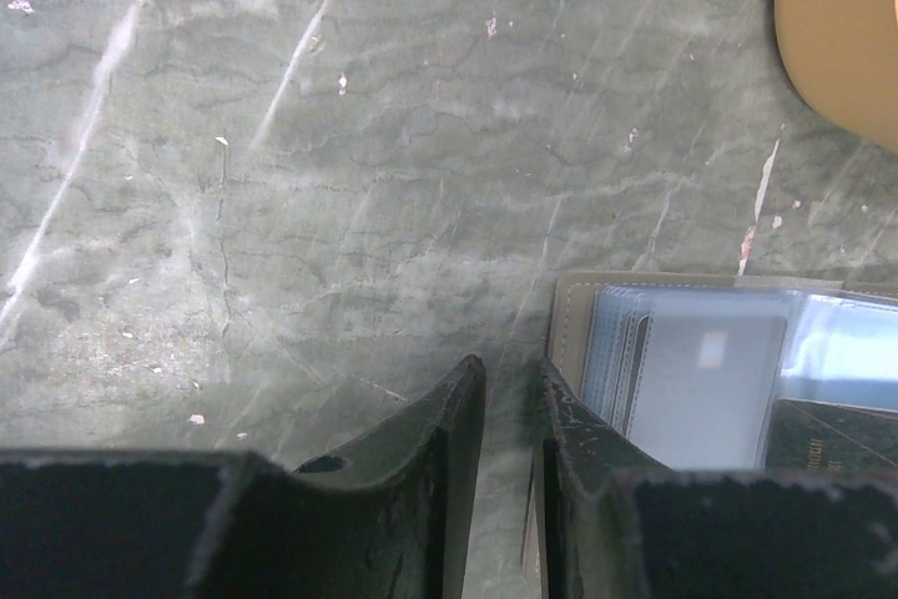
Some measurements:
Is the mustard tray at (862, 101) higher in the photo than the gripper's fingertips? yes
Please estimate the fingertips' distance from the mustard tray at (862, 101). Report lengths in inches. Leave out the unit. 4.6
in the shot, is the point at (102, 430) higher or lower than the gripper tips lower
